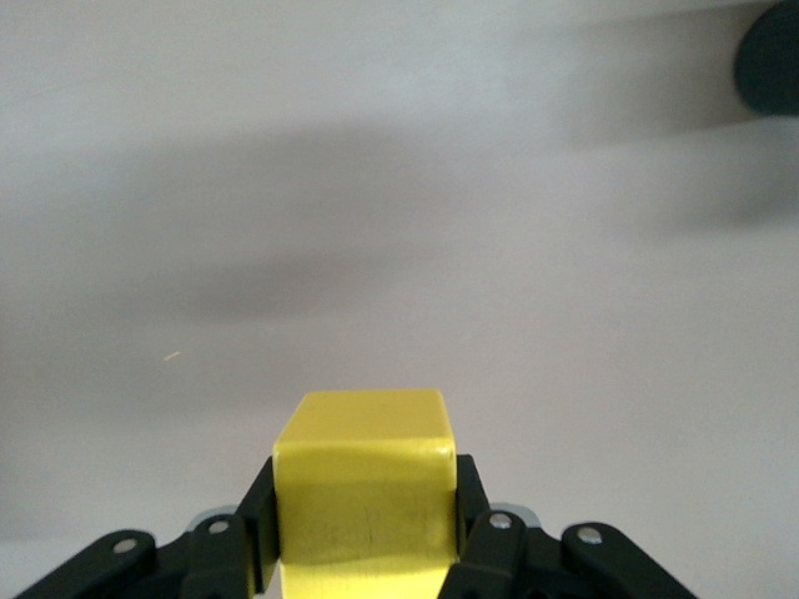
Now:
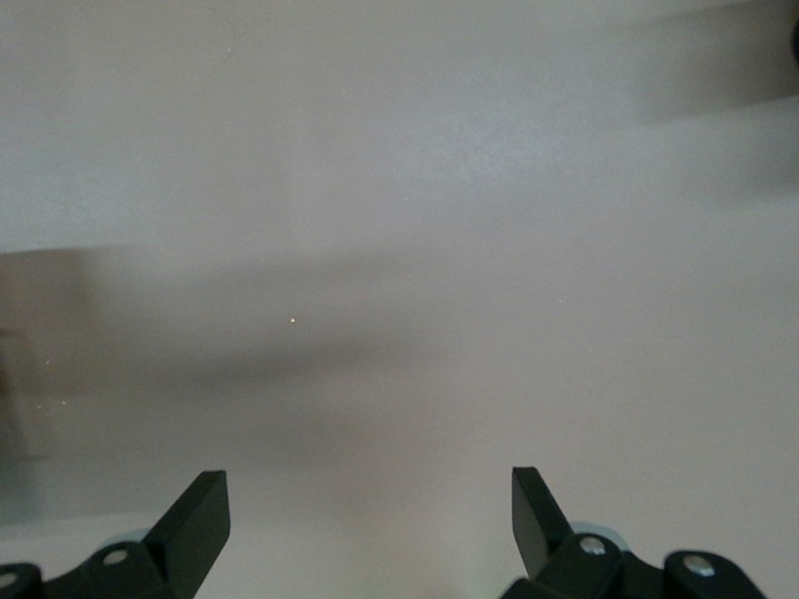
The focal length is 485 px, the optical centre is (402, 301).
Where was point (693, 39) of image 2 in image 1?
[623, 53]
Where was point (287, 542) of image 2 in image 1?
hidden
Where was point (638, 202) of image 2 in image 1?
[552, 238]
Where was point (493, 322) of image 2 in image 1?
[392, 359]
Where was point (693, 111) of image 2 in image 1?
[618, 138]
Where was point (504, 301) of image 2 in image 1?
[404, 338]
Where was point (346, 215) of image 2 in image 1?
[221, 244]
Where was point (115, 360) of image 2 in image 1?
out of view
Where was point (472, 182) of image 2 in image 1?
[365, 211]
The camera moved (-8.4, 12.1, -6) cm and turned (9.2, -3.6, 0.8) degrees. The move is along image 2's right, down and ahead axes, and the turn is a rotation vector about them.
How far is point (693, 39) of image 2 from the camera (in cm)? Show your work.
In image 1: (623, 53)
Lens distortion: small
Corrected for the turn = (623, 53) rotated by (-9.2, 3.6, -0.8) degrees = (642, 136)
Disparity in y = 136 - 39 = 97 px
Pixels from centre = 136 - 301 = -165 px
Depth = (focal length * move down - pixels from centre * move ahead) / disparity = (485 * 12.1 - (-165) * (-6)) / 97 = (5868.5 - 990) / 97 = 4878.5 / 97 = 50.3 cm
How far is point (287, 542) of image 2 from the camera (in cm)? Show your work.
In image 1: hidden, so can't triangulate
Depth by eye: about 63.8 cm
